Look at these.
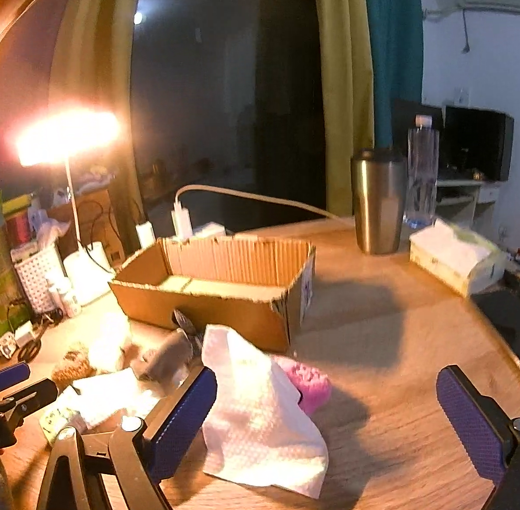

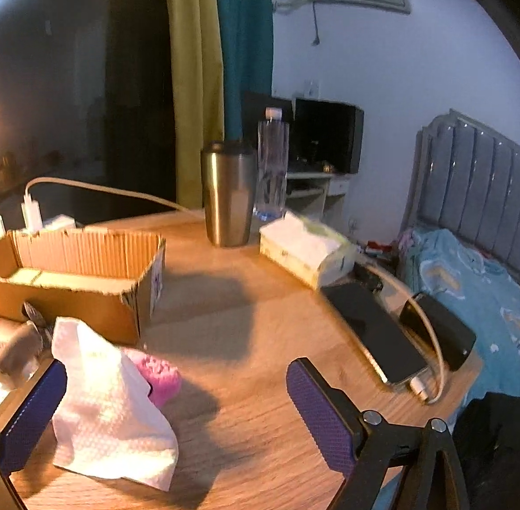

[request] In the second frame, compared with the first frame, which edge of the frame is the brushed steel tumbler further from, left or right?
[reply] Right.
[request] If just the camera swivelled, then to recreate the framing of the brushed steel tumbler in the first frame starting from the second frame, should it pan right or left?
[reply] Left.
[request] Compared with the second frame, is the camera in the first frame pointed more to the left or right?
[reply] Left.
